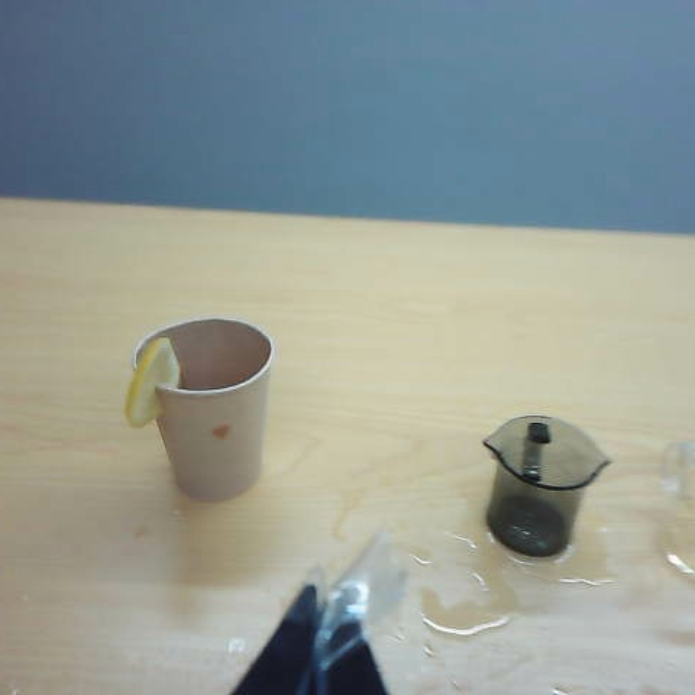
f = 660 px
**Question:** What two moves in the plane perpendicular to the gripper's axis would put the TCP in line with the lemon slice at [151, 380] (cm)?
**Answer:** Left: 11.1 cm, down: 9.4 cm.

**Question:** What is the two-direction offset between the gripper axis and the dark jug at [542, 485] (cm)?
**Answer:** Right: 8.9 cm, down: 15.1 cm.

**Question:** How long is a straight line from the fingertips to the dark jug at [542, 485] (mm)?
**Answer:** 269 mm.

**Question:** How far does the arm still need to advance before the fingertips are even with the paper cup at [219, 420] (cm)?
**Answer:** 22.9 cm.

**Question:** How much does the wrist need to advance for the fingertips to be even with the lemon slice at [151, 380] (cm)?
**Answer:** 21.6 cm.

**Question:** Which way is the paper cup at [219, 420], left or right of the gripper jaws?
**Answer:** Left.

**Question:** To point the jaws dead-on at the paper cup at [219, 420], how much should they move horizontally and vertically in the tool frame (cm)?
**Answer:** Left: 8.5 cm, down: 12.8 cm.

